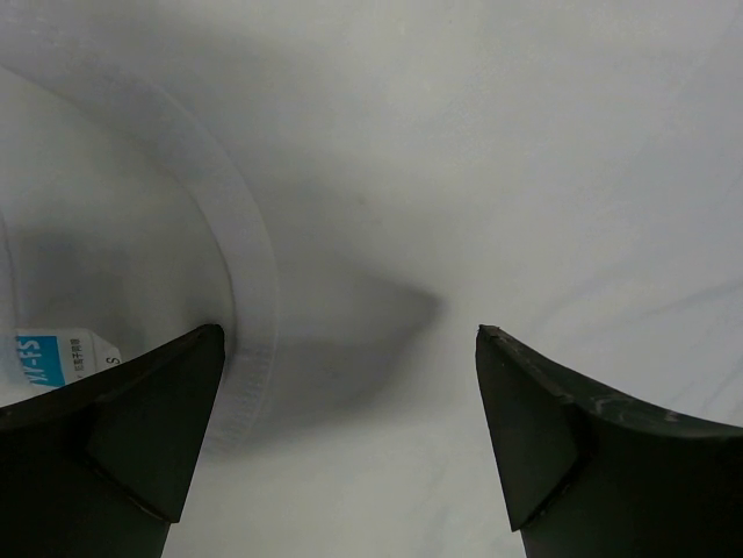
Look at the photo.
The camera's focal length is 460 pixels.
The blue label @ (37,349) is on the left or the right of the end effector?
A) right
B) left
B
